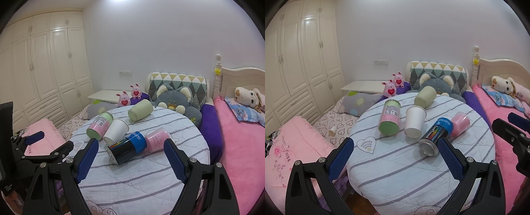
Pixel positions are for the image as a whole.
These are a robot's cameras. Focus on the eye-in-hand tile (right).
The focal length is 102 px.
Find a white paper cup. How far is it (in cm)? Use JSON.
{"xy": [414, 123], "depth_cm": 29.4}
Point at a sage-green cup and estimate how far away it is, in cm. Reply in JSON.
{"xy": [425, 97], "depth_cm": 41.7}
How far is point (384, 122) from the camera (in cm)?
29.8
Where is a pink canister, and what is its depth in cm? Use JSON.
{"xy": [459, 123], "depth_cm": 26.8}
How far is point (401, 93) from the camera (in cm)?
95.1
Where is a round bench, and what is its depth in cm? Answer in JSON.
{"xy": [397, 165], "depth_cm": 23.4}
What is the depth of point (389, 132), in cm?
31.4
